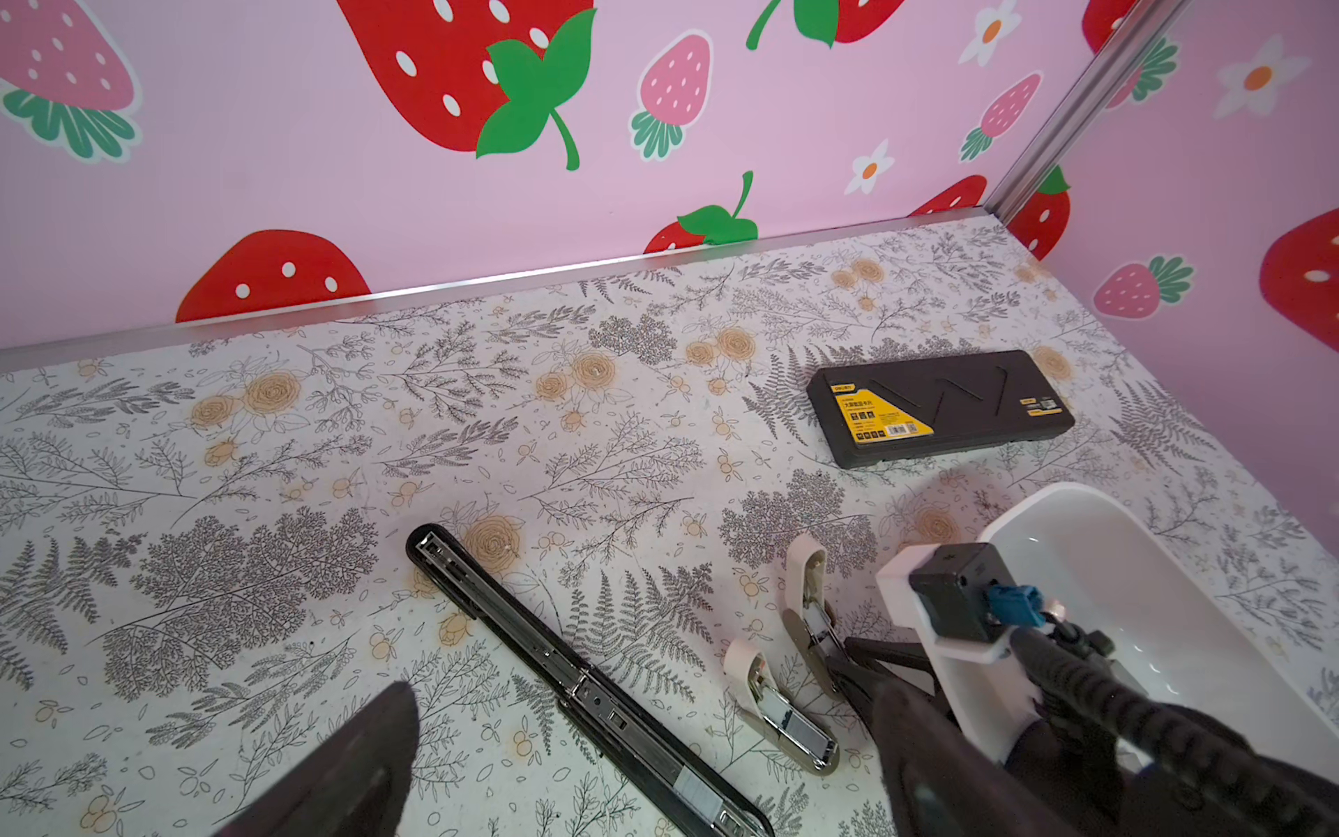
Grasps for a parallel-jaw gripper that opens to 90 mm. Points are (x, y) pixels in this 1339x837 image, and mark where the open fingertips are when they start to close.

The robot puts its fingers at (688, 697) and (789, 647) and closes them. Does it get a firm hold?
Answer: Yes

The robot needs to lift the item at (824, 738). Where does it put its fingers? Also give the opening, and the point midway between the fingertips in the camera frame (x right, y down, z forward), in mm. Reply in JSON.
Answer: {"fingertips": [[728, 745], [778, 634]], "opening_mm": 68, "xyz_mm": [64, 141, 285]}

